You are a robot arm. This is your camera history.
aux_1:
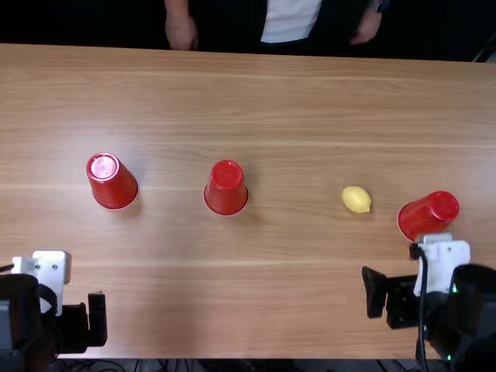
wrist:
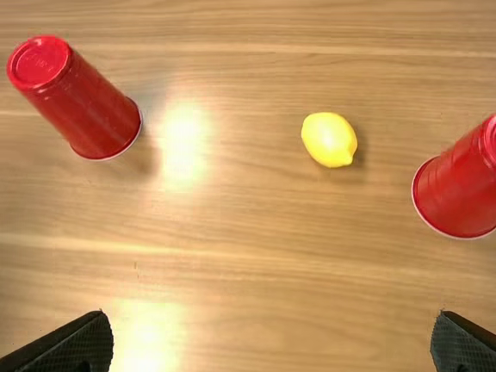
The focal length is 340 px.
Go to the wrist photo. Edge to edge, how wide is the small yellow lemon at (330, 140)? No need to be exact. The width of the small yellow lemon at (330, 140) is 2 inches.
